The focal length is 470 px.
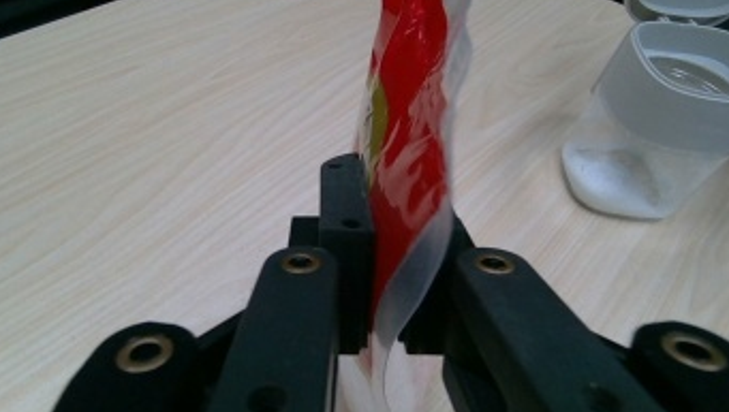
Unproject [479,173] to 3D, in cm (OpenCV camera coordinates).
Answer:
(8.2, -2.3, 33.6)

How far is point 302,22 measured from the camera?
0.443m

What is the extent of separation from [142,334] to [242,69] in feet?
1.180

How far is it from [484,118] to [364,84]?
10.2 centimetres

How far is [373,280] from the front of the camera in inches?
3.58

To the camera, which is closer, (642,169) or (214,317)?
(214,317)

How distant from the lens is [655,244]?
12.25 inches

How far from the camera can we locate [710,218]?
0.330 meters

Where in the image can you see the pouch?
[411,99]

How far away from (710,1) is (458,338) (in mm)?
318

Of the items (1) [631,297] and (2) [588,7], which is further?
(2) [588,7]

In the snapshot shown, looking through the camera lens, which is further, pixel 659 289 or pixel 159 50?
pixel 159 50

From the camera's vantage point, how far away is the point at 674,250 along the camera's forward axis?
1.015ft

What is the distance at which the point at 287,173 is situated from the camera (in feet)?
1.042

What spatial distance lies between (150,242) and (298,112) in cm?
15.0

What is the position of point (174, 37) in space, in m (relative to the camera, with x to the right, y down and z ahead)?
(-0.173, -0.153, 0.409)

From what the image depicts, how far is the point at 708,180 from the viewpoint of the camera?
0.355m

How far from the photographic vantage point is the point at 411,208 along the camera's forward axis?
0.273ft
